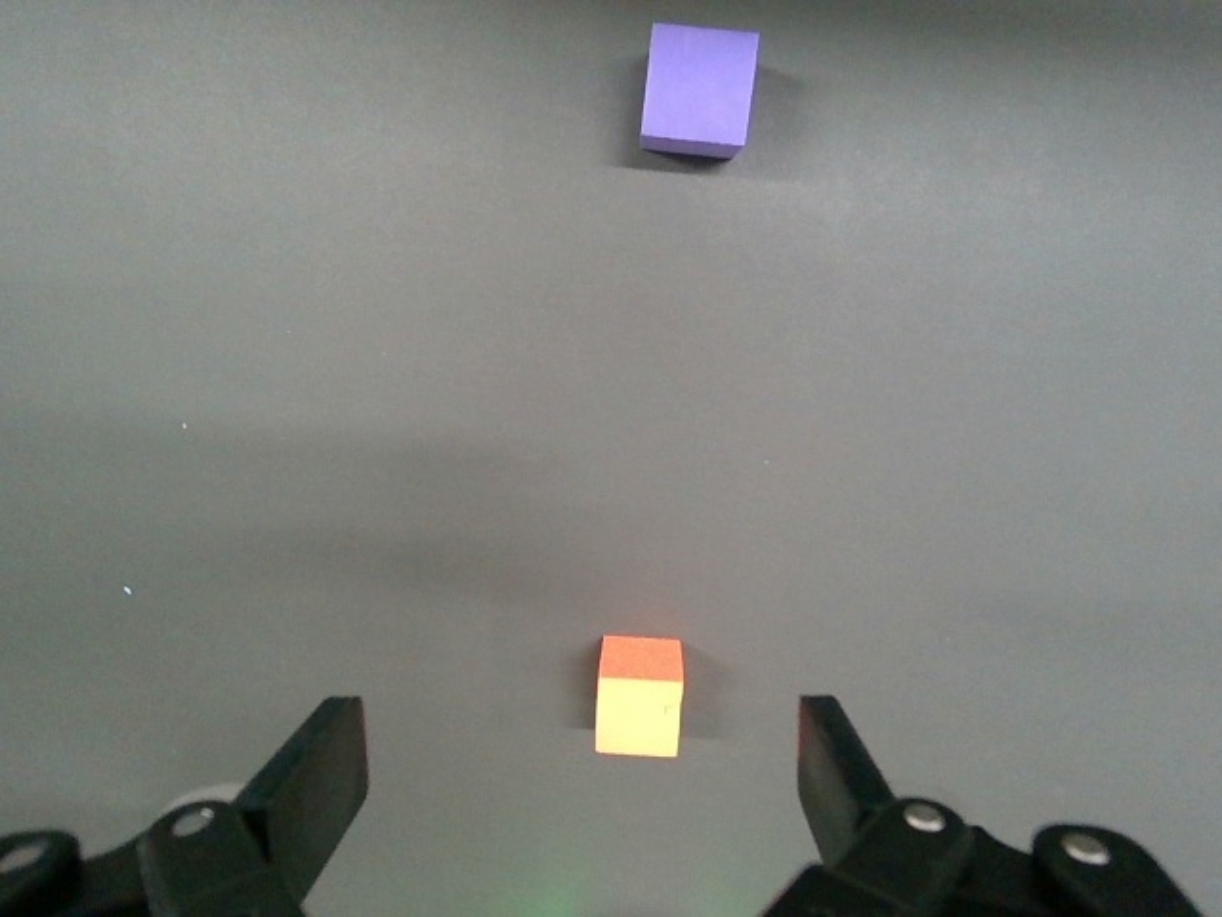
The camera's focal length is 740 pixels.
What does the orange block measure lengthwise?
81 mm

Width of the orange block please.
57 mm

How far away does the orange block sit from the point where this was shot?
528 mm

